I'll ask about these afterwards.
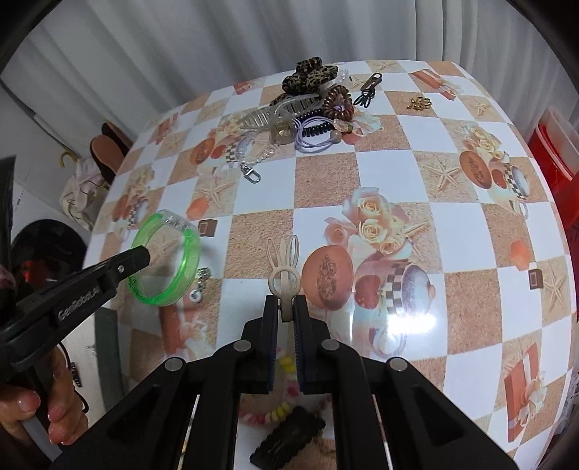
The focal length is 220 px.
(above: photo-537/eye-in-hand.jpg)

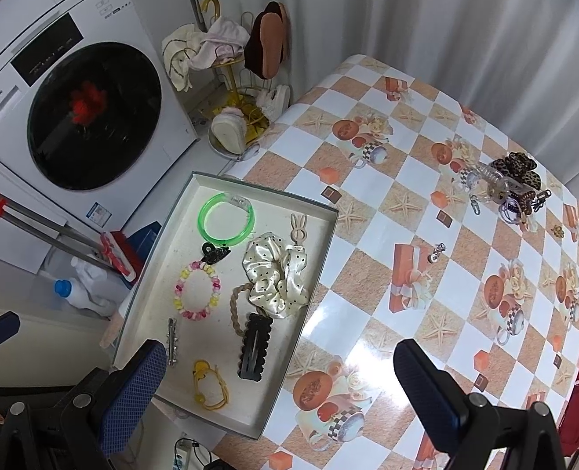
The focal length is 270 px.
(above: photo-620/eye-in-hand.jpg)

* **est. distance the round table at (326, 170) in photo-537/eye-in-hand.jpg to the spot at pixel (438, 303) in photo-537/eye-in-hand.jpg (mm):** 162
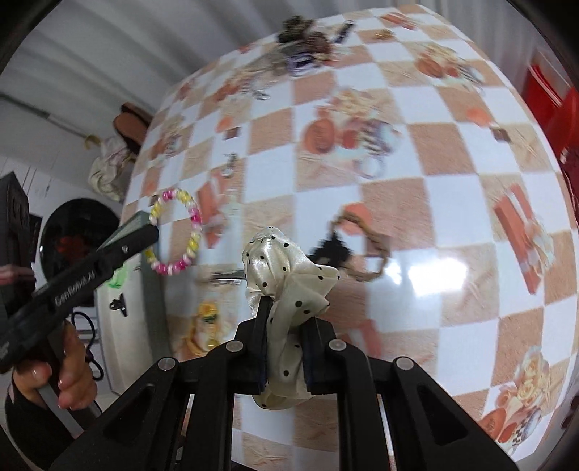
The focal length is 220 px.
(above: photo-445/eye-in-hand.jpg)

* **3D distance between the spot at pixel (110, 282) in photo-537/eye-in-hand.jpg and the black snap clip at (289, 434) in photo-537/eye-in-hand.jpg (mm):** 165
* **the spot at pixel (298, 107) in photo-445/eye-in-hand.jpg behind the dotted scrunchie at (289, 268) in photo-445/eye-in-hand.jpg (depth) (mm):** 138
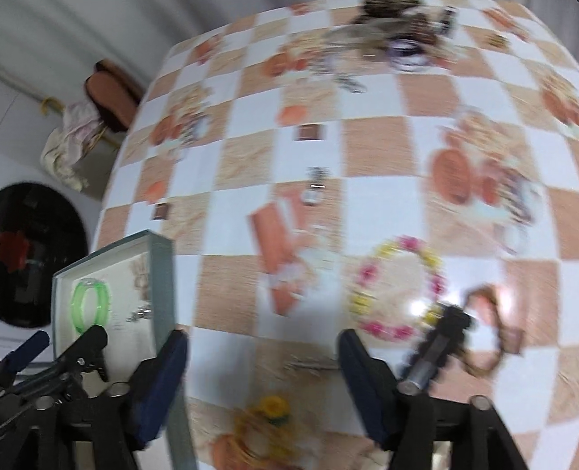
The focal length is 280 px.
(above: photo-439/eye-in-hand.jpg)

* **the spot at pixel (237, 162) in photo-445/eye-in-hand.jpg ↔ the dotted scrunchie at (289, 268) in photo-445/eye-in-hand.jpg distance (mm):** 208
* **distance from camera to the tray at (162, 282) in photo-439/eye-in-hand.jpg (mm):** 229
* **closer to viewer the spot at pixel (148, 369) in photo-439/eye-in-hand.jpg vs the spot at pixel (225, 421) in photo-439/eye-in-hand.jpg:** spot at pixel (148, 369) in photo-439/eye-in-hand.jpg
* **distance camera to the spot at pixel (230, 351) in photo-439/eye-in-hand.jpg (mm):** 208
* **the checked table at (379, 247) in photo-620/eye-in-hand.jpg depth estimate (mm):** 350
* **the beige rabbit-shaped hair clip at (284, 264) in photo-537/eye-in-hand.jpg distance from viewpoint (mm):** 141
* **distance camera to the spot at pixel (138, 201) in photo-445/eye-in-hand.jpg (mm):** 362
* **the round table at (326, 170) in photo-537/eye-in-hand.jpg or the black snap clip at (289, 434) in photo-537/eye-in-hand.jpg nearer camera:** black snap clip
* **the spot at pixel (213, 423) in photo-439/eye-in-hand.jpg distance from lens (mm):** 190
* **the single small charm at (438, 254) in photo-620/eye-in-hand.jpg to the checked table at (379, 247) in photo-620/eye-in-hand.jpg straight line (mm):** 92
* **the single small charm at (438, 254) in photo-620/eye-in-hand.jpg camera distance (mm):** 342
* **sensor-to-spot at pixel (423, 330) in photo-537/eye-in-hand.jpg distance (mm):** 136
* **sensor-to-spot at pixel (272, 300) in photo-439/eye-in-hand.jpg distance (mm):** 211
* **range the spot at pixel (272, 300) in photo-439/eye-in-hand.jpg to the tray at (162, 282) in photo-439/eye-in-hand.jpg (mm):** 105
